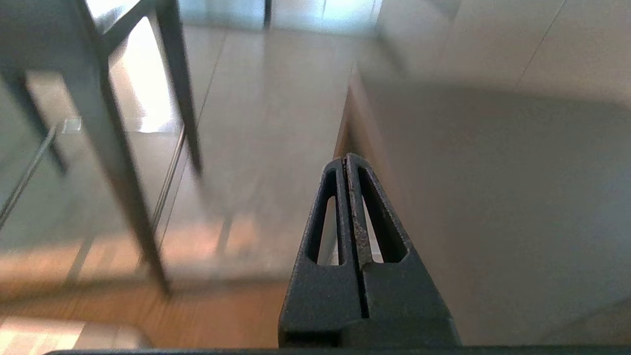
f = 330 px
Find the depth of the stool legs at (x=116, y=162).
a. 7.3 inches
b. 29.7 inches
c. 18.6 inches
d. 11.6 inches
c.
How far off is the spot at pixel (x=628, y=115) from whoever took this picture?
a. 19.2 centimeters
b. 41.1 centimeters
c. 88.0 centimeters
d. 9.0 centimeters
b.
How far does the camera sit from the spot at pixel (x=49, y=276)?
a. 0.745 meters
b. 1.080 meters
a.
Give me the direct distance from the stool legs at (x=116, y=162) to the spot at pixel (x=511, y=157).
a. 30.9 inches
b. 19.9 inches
b.
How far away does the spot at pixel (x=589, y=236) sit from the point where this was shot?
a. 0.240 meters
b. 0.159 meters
a.
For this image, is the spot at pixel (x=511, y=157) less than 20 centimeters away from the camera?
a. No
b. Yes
a.
